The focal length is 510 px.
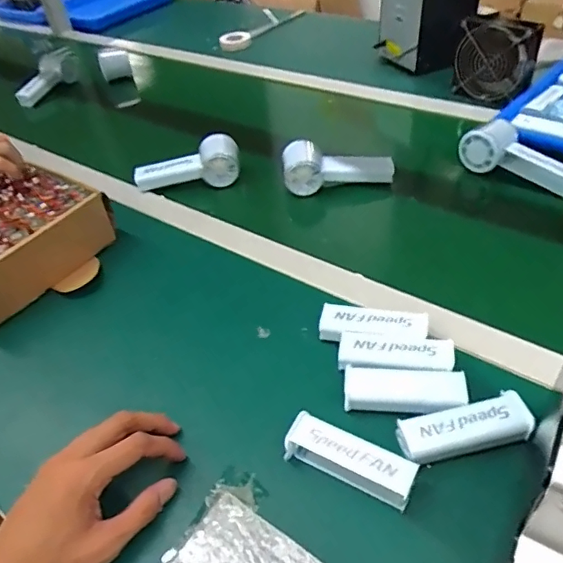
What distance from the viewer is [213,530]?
0.384 meters

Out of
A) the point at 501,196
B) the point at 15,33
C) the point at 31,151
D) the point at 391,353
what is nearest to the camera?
the point at 391,353

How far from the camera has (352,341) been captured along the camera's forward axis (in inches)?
18.75

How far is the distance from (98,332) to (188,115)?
677 millimetres

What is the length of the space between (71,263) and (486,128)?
0.569 meters

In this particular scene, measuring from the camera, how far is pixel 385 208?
0.756 metres

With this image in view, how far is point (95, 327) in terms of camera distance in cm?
59.0

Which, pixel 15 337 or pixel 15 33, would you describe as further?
pixel 15 33

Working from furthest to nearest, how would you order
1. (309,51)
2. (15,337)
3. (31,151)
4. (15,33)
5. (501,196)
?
(15,33)
(309,51)
(31,151)
(501,196)
(15,337)

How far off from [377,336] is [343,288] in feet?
0.447

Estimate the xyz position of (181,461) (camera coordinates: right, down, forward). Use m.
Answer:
(-0.084, 0.151, 0.429)

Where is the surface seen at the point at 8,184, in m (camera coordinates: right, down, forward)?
(-0.335, -0.118, 0.625)

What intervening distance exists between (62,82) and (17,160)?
51.1 centimetres

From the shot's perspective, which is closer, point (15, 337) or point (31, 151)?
point (15, 337)

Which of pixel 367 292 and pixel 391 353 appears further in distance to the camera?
pixel 367 292

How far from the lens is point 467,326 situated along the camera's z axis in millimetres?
504

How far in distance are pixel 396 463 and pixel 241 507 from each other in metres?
0.125

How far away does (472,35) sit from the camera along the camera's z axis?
2.610 ft

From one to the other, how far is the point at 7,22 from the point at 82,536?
158.8 centimetres

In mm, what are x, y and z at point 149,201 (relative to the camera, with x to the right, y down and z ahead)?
(-195, -118, 751)

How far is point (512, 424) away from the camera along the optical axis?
0.399 meters

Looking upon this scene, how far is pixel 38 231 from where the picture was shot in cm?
56.9

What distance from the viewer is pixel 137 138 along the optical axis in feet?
3.826
